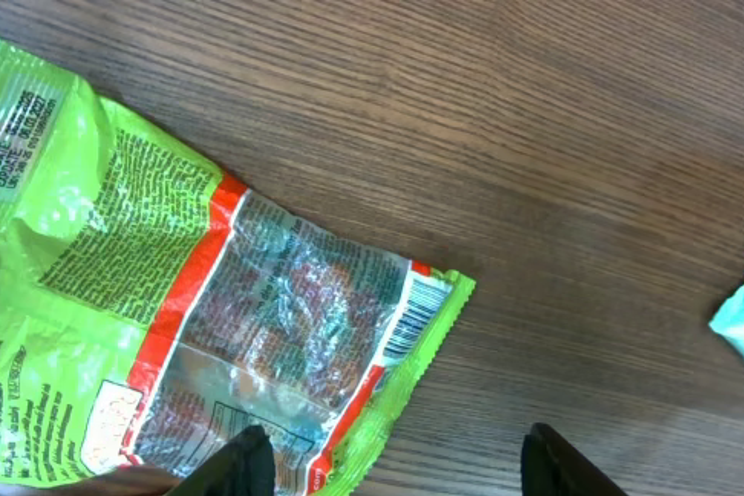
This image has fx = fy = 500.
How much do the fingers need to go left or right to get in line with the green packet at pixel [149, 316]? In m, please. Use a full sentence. Lining my fingers up with the green packet at pixel [149, 316] takes a sideways move of 0.082 m to the left.
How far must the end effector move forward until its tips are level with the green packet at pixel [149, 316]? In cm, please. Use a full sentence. The forward distance from the fingertips along the tool axis to the green packet at pixel [149, 316] is 6.9 cm.
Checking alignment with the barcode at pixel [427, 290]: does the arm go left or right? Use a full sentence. The lateral correction needed for the barcode at pixel [427, 290] is to the right.
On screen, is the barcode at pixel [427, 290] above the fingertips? Yes.
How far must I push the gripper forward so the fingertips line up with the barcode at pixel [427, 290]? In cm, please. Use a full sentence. The remaining forward travel before the fingers are even with the barcode at pixel [427, 290] is 9.7 cm.
